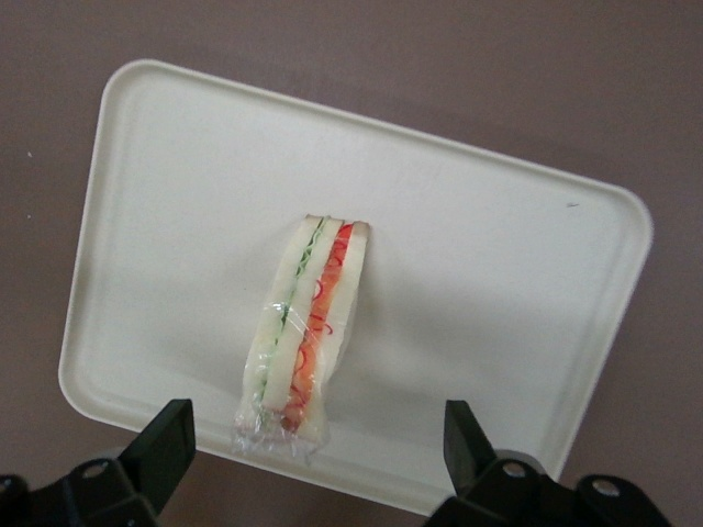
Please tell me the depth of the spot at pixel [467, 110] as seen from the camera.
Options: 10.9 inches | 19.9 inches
10.9 inches
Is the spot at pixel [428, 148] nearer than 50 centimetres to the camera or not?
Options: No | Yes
Yes
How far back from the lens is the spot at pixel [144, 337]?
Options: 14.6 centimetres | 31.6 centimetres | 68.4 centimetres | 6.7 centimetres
31.6 centimetres
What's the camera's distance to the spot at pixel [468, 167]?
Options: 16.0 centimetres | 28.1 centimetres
28.1 centimetres
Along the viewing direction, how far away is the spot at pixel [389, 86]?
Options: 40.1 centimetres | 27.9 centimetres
27.9 centimetres
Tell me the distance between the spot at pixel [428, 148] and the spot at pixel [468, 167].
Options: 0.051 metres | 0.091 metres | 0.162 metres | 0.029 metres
0.029 metres
